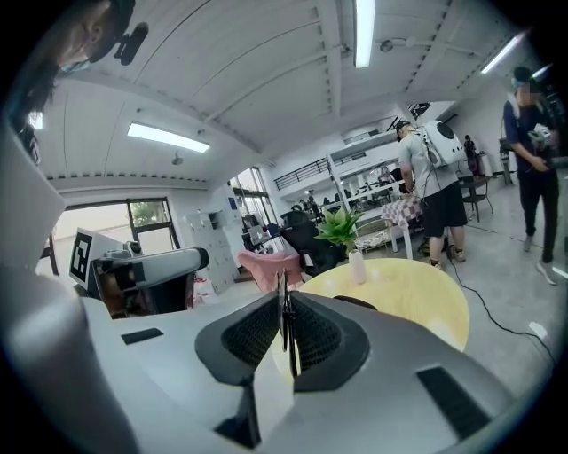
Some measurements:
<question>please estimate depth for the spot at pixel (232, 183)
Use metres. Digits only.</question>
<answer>4.85</answer>
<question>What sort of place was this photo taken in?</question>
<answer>A large indoor workspace</answer>
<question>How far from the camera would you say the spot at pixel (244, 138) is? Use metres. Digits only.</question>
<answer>2.36</answer>
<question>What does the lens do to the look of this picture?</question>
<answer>The wide fisheye lens bends straight lines and leaves dark, rounded corners.</answer>
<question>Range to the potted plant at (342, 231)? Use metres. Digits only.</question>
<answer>0.41</answer>
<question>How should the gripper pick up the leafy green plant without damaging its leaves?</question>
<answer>Gently, by its pale vase</answer>
